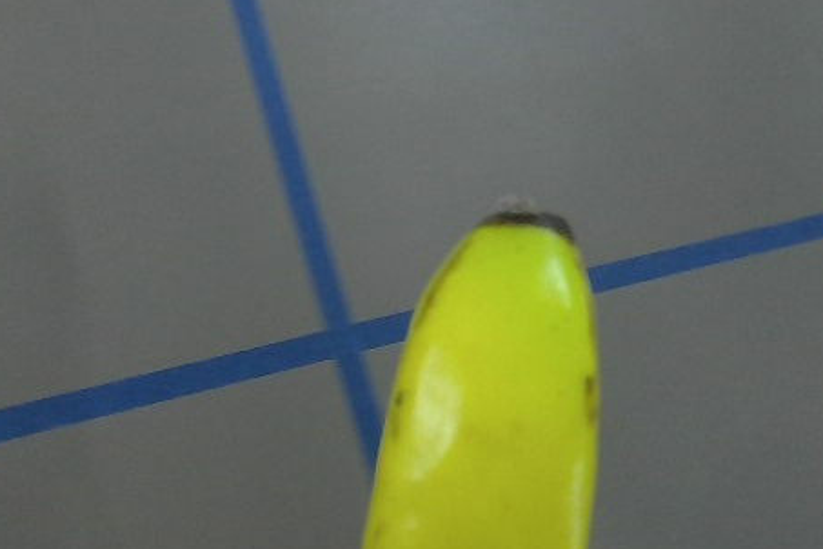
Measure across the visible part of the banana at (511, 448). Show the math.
Real size: about 3.3 cm
Endpoints: (383, 435), (596, 458)
Size in pixels = sqrt((596 - 383)^2 + (458 - 435)^2) = 214 px
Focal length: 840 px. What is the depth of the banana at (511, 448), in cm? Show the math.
Distance from the camera = focal length * real size / size in pixels = 840 * 3.3 / 214 = 13.0 cm
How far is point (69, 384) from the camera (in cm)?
28.2
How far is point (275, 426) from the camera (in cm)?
28.5
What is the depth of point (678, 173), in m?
0.325
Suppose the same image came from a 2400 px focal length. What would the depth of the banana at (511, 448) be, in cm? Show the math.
Distance from the camera = focal length * real size / size in pixels = 2400 * 3.3 / 214 = 37.0 cm
